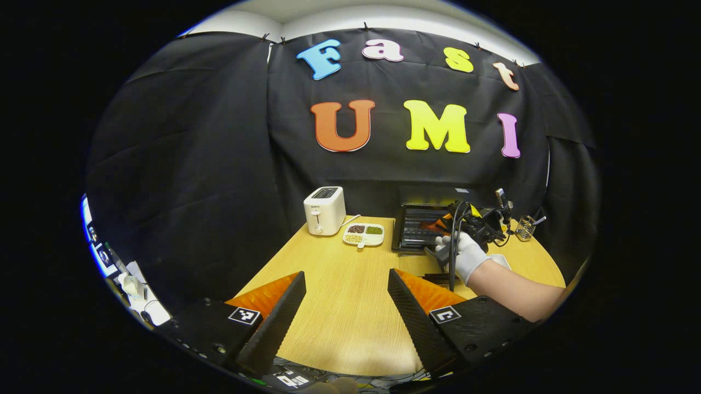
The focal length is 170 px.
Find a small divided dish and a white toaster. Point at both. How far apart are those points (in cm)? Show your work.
Small divided dish: at (363, 234), depth: about 62.4 cm
White toaster: at (325, 203), depth: about 59.6 cm
Gap in the image plane: about 18.8 cm
Depth gap = 62.4 - 59.6 = 2.8 cm
Total distance = sqrt(gap in the image plane^2 + depth gap^2) = sqrt(18.8^2 + 2.8^2) = 19.0 cm
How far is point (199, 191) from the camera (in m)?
0.489
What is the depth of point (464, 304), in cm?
6.6
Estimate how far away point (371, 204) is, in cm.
83.1
